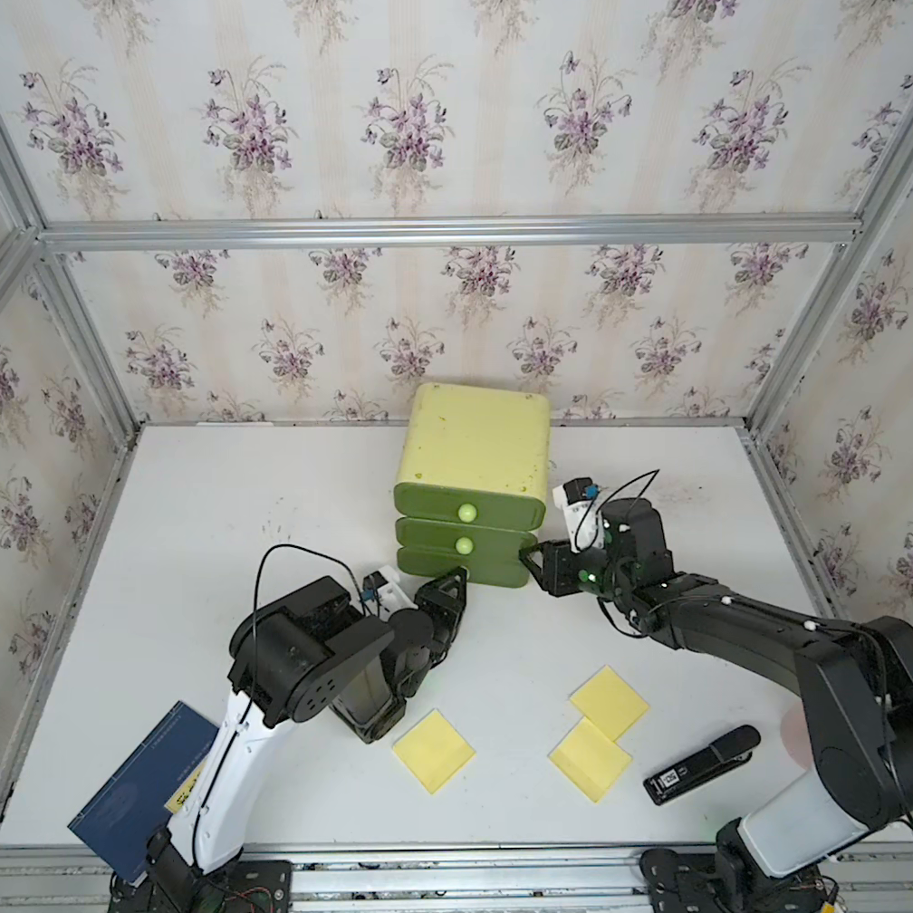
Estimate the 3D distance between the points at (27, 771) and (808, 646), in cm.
89.6
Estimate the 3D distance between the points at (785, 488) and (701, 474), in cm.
16.5
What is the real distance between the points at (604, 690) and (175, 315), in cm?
88.6
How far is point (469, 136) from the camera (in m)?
0.898
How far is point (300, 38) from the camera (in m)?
0.805
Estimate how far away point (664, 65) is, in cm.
83.5
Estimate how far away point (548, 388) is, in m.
1.230
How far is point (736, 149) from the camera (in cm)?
91.3
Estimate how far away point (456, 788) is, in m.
0.830
